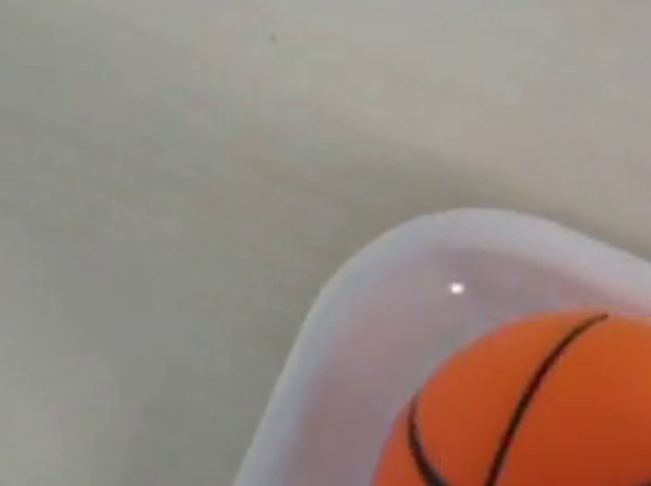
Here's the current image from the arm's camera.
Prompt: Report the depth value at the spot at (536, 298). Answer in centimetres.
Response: 19.6 cm

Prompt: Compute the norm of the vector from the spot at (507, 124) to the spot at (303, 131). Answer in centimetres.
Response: 3.7 cm

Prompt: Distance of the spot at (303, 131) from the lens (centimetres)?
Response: 21.5 cm

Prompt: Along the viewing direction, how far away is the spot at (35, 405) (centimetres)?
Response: 22.7 cm

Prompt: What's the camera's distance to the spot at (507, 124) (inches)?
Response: 8.0 in

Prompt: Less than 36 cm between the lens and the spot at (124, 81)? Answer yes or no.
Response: yes

